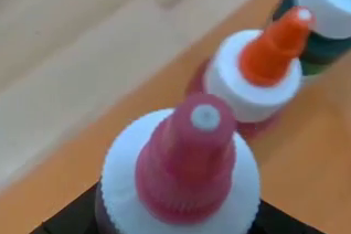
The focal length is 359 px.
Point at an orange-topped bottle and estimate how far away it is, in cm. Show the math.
Location: (260, 65)
Edges: (231, 35), (297, 90)
Apparent span = √((297 - 231)² + (90 - 35)²) = 86 px
True span ≈ 2.6 cm
Distance = focal length · true span / apparent span = 359 · 2.6 / 86 = 10.9 cm
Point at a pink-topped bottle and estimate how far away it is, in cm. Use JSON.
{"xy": [181, 183], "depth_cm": 6.4}
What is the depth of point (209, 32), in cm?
22.7
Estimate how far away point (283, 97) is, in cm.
10.7
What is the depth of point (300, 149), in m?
0.207
